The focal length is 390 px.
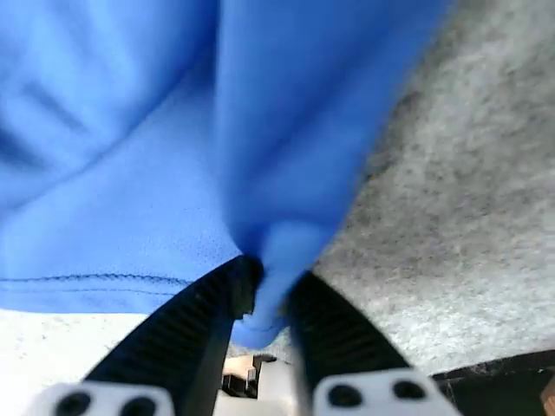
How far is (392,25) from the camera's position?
7.9cm

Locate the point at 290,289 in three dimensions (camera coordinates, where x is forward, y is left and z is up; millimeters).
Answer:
(118, -7, -26)

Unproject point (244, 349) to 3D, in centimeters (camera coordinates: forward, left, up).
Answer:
(17.5, 0.9, -6.5)

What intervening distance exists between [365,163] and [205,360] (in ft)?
0.206

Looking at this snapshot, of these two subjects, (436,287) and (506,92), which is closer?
(506,92)

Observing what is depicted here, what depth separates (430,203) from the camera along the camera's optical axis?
0.116 meters

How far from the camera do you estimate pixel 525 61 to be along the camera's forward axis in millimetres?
87

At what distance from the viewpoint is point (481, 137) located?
0.330ft

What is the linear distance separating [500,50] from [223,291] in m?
0.091

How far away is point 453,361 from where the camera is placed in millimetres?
181

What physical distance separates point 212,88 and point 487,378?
0.634 feet

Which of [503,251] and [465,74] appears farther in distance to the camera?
[503,251]

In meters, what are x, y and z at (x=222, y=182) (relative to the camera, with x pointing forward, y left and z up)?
(0.110, 0.012, 0.006)

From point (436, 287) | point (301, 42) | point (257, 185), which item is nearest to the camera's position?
point (301, 42)

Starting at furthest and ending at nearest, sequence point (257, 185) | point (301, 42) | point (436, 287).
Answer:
point (436, 287), point (257, 185), point (301, 42)

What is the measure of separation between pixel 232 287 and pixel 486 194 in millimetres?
78

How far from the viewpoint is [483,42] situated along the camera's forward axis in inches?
3.35

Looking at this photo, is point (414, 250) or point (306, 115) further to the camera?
point (414, 250)

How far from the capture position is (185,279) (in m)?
0.141

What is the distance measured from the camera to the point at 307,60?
8.4cm

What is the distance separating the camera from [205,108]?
0.319ft

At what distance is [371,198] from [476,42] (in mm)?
47

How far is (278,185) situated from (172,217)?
3.7 centimetres
